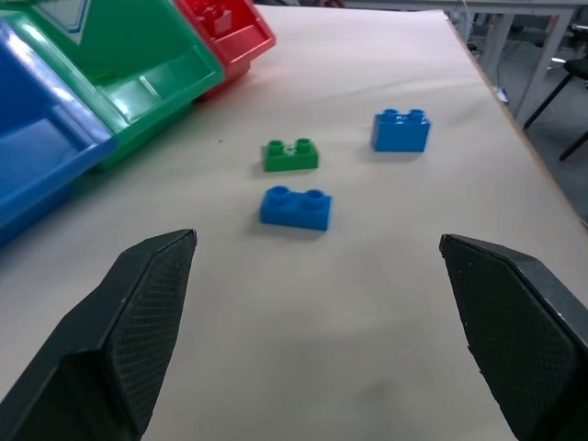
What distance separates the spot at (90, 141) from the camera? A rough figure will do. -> 16 cm.
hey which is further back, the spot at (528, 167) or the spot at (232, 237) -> The spot at (528, 167).
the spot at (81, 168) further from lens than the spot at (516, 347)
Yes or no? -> Yes.
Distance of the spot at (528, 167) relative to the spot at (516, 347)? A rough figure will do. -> 19 cm.
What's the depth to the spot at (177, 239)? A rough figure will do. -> 9 cm.
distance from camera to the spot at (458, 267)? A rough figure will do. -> 9 cm.
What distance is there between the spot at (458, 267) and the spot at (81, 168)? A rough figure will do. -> 15 cm.
